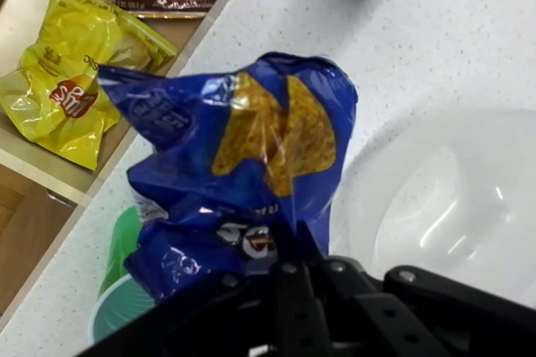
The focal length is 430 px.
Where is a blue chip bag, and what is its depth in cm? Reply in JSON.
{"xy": [247, 128], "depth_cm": 13.1}
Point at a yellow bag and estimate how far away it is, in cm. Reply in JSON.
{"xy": [59, 109], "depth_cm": 42.9}
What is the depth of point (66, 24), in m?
0.412
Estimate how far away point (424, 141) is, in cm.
39.0
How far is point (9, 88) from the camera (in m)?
0.421
